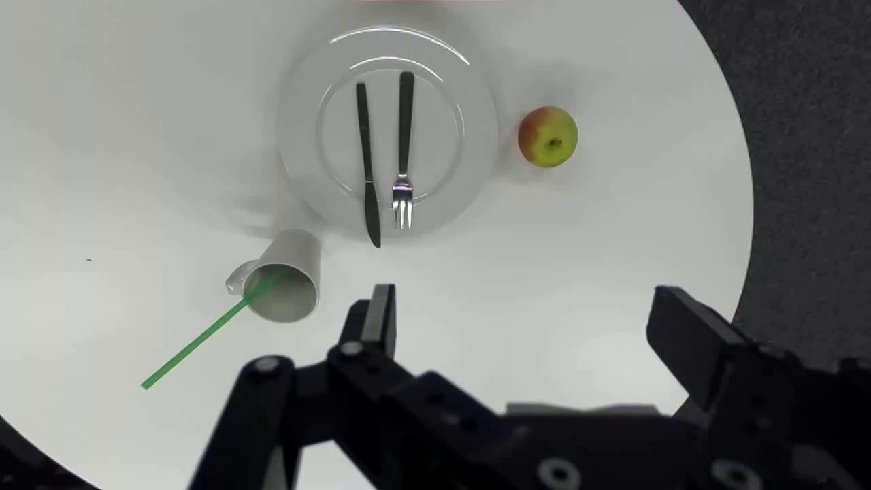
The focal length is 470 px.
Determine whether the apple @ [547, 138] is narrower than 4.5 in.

yes

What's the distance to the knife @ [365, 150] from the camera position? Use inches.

Depth: 22.1 in.

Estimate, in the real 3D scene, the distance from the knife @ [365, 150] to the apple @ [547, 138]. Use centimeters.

21.2 cm or so.

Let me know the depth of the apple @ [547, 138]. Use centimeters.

Looks like 51.9 cm.

